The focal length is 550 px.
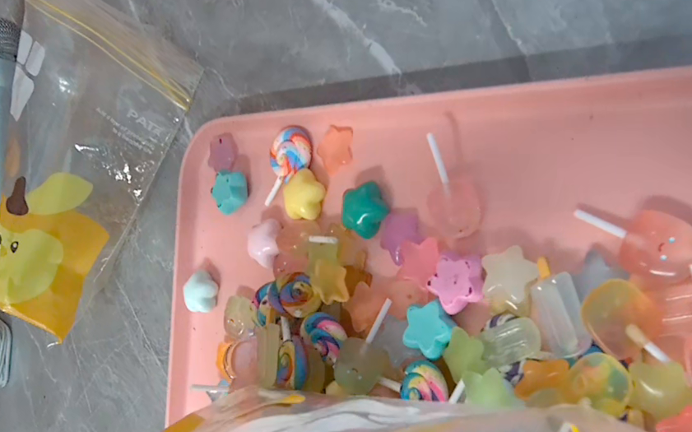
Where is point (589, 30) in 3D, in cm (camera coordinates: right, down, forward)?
(9.0, -6.2, 21.1)

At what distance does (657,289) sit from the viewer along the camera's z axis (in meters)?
0.179

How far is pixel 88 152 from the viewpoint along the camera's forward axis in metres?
0.380

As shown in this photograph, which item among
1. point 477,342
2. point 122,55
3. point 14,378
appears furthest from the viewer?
point 14,378

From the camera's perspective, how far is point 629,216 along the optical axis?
0.191 metres

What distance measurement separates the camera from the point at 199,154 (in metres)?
0.350

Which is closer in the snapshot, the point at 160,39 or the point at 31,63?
the point at 160,39

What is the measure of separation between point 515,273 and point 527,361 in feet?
0.105

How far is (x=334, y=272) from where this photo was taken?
26.6 cm

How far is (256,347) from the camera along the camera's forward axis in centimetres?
28.1

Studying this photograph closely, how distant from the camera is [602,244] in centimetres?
19.4

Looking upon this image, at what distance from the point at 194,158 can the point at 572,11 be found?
226mm

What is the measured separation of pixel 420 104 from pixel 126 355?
0.289 metres

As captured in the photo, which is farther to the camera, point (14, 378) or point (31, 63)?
point (14, 378)

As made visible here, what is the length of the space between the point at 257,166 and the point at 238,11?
0.302ft

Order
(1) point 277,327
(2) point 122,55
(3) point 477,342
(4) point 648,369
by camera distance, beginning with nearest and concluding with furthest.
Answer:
(4) point 648,369 → (3) point 477,342 → (1) point 277,327 → (2) point 122,55

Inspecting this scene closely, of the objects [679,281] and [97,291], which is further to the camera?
[97,291]

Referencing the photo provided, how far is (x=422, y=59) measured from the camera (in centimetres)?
25.9

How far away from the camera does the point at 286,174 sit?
29.7 centimetres

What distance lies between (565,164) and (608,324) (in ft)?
0.190

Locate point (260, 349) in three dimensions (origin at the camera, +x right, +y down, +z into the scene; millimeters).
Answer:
(-44, 64, 278)

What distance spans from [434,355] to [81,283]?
290 millimetres

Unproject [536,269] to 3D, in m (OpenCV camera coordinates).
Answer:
(0.072, 0.020, 0.208)
